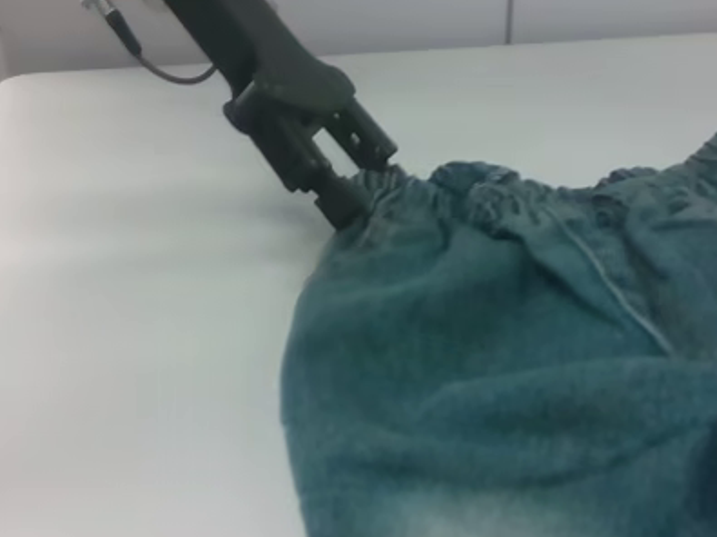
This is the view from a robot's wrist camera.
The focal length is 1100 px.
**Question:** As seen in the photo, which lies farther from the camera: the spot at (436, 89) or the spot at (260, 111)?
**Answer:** That would be the spot at (436, 89).

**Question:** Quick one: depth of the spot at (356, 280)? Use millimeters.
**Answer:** Estimated at 497 mm.

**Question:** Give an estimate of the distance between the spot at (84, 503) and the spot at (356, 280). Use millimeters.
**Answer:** Looks like 170 mm.

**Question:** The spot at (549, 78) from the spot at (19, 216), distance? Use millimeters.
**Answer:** Around 416 mm.

